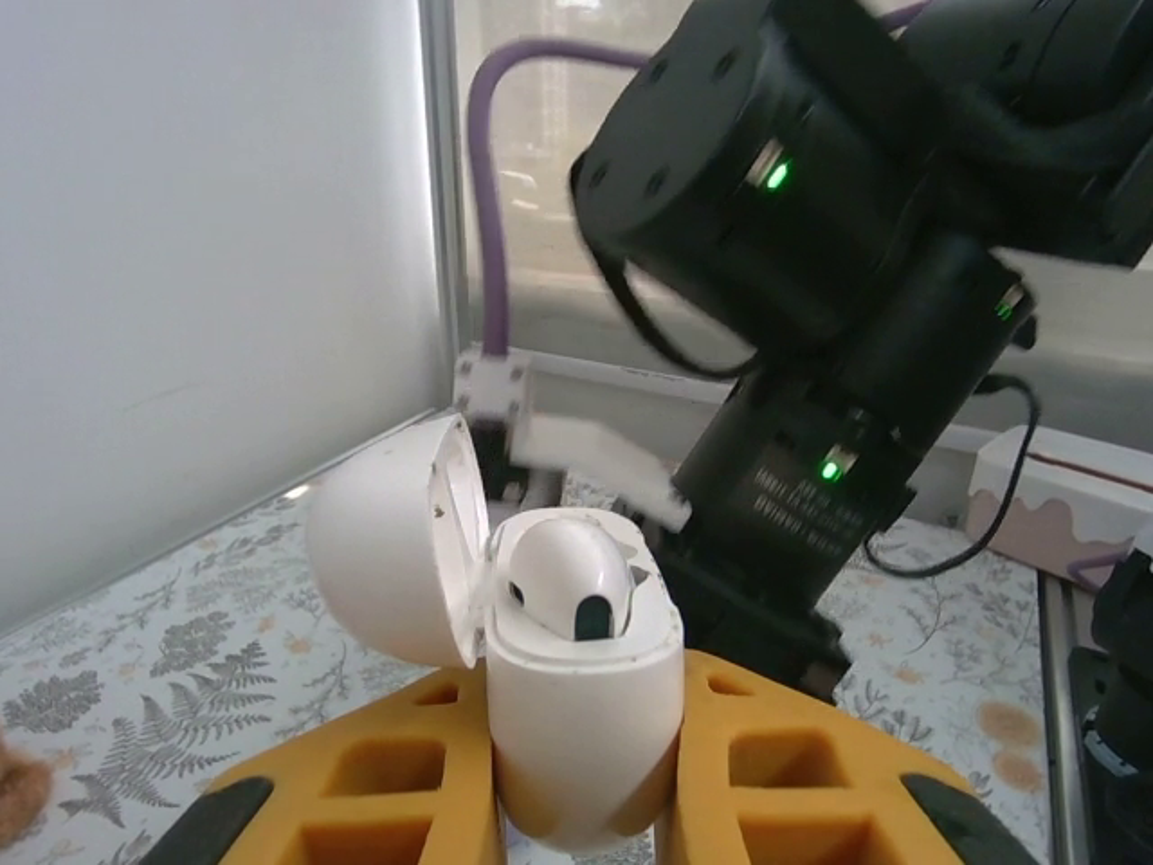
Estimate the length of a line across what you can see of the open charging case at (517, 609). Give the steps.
Actual span ≈ 4.4 cm
Edges: (375, 446), (657, 769)
Span in the image = √((657 − 375)² + (769 − 446)²) = 429 px
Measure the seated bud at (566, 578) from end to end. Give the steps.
Actual span ≈ 1.3 cm
Edges: (508, 578), (633, 578)
Span in the image = 633 − 508 = 125 px
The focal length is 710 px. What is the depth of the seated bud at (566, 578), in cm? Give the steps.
Depth = focal length × actual span ÷ span in the image = 710 × 1.3 ÷ 125 = 7.4 cm
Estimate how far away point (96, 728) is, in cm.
47.3
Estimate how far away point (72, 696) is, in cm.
49.8
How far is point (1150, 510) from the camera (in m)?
0.557
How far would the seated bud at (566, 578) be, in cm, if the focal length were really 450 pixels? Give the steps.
Depth = focal length × actual span ÷ span in the image = 450 × 1.3 ÷ 125 = 4.7 cm
